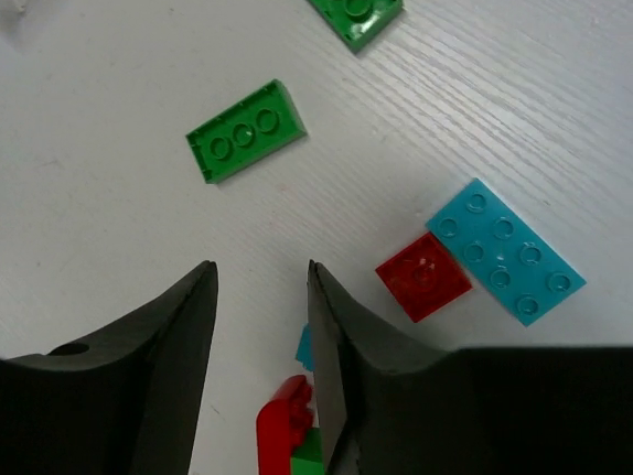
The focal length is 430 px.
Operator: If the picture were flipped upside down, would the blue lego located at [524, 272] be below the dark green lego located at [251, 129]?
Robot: no
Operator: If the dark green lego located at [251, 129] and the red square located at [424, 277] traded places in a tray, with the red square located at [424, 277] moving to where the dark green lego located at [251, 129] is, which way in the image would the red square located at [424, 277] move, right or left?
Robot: left
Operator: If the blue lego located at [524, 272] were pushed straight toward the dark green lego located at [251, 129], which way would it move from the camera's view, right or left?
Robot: left
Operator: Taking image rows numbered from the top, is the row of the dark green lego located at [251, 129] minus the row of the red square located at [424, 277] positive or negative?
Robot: negative
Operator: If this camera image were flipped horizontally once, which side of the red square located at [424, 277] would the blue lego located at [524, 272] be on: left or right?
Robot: left
